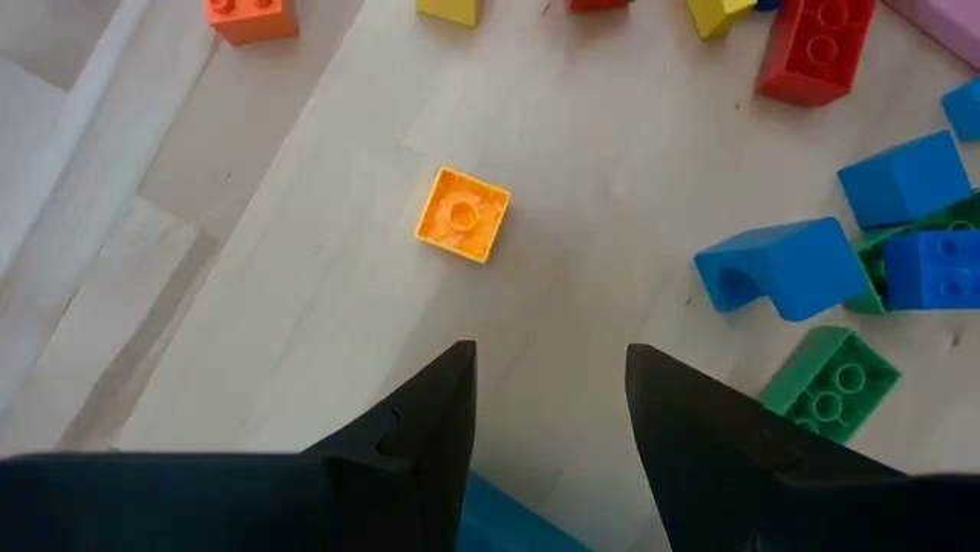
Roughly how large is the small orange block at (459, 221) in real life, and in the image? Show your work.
Real size ≈ 3.2 cm
Edge pixels: (449, 251), (476, 179)
Size in the image = √((476 − 449)² + (251 − 179)²) = 77 px
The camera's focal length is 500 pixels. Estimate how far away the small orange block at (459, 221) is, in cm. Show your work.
Distance from the camera = focal length × real size / size in the image = 500 × 3.2 / 77 = 20.8 cm
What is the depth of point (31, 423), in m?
0.227
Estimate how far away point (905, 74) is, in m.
0.238
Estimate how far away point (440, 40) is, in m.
0.231
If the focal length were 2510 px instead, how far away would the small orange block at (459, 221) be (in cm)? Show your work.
Distance from the camera = focal length × real size / size in the image = 2510 × 3.2 / 77 = 104.3 cm
